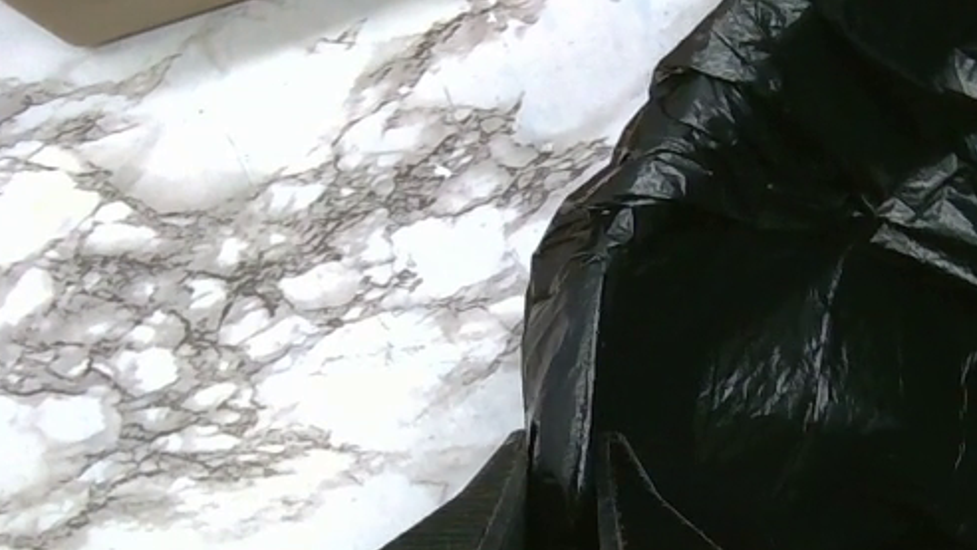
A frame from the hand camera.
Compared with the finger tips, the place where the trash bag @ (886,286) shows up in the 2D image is higher.
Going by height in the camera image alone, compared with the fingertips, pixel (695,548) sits lower.
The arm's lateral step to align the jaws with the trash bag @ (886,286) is 0.074 metres to the right.
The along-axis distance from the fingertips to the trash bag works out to 0.049 metres.
